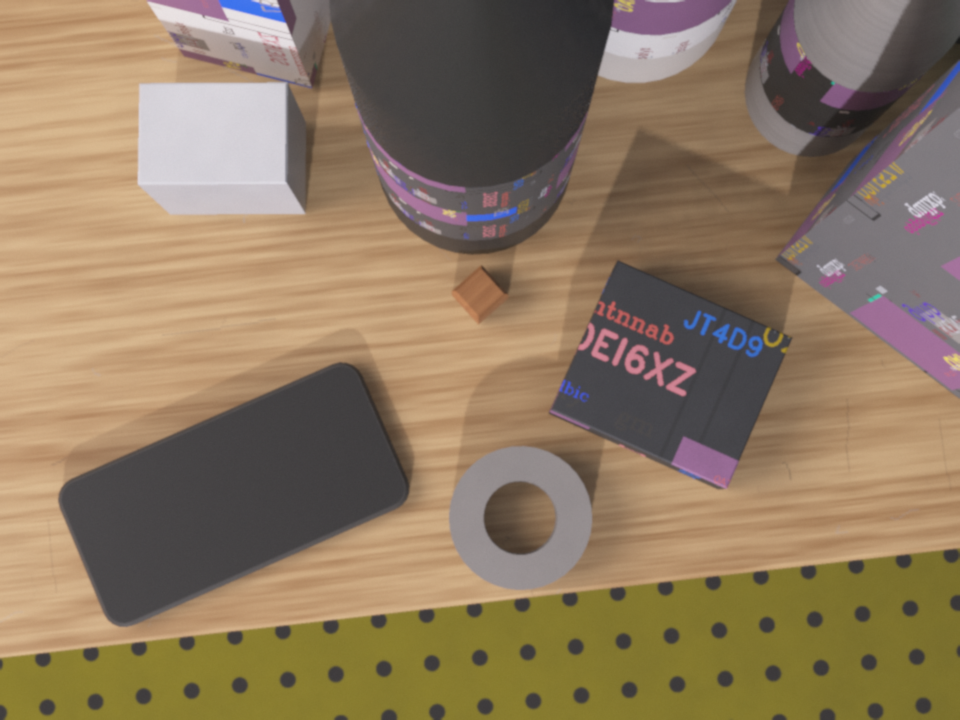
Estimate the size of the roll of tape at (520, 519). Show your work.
True size ≈ 6.1 cm
Opposite edges: (520, 446), (520, 589)
Size in the image = 589 − 446 = 143 px
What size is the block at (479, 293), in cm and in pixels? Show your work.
True size ≈ 1.8 cm
Opposite edges: (464, 308), (495, 280)
Size in the image = √((495 − 464)² + (308 − 280)²) = 42 px
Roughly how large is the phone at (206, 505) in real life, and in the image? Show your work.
True size ≈ 14.4 cm
Opposite edges: (82, 560), (384, 427)
Size in the image = √((384 − 82)² + (560 − 427)²) = 330 px
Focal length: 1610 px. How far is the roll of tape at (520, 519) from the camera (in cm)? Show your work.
Depth = focal length × true size / size in the image = 1610 × 6.1 / 143 = 68.7 cm
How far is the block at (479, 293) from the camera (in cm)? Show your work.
Depth = focal length × true size / size in the image = 1610 × 1.8 / 42 = 69.0 cm
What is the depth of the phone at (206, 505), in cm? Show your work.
Depth = focal length × true size / size in the image = 1610 × 14.4 / 330 = 70.3 cm
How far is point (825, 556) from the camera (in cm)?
71.1
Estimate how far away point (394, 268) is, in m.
0.723
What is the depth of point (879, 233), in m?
0.588
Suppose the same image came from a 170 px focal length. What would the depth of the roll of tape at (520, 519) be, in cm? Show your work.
Depth = focal length × true size / size in the image = 170 × 6.1 / 143 = 7.3 cm
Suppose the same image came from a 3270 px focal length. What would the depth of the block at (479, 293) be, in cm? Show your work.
Depth = focal length × true size / size in the image = 3270 × 1.8 / 42 = 140.1 cm
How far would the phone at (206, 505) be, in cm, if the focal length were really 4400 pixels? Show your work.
Depth = focal length × true size / size in the image = 4400 × 14.4 / 330 = 192.0 cm
